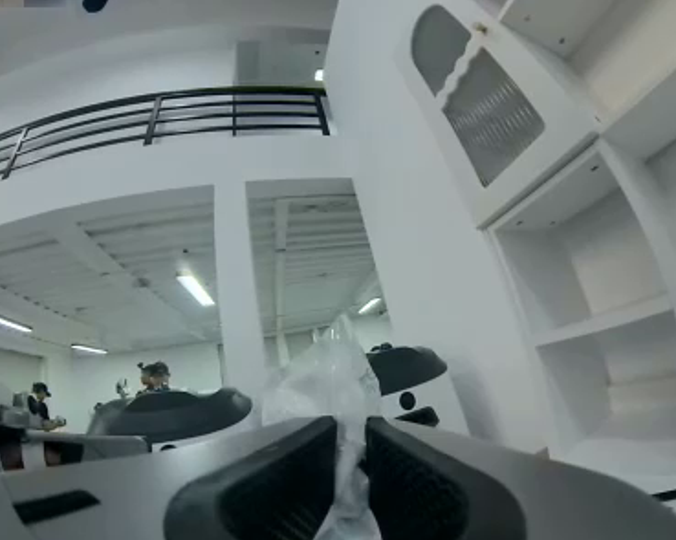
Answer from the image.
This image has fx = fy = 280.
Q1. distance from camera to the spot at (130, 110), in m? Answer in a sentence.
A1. The camera sees the spot at (130, 110) at a depth of 2.17 metres.

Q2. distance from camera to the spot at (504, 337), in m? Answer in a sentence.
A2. The camera sees the spot at (504, 337) at a depth of 0.80 metres.

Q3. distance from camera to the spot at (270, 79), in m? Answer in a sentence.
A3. The camera sees the spot at (270, 79) at a depth of 3.72 metres.

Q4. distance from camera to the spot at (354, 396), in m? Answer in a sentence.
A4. The camera sees the spot at (354, 396) at a depth of 0.11 metres.

